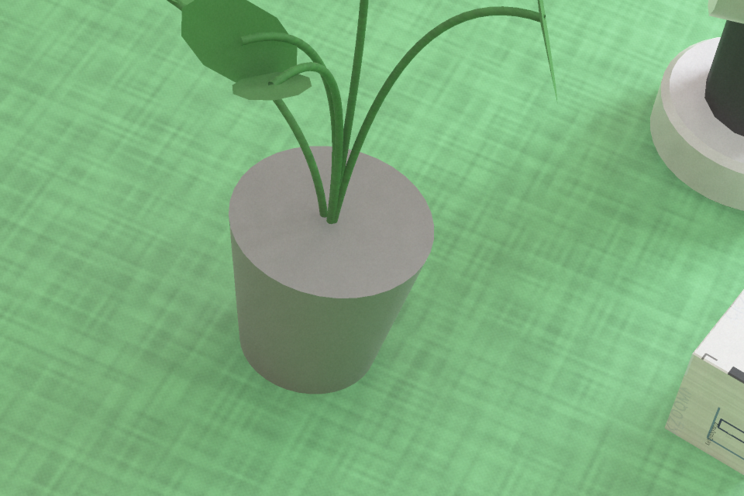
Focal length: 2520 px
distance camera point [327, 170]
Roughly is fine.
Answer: 1.3 m
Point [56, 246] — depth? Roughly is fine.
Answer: 1.3 m
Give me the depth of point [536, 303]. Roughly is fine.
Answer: 1.3 m
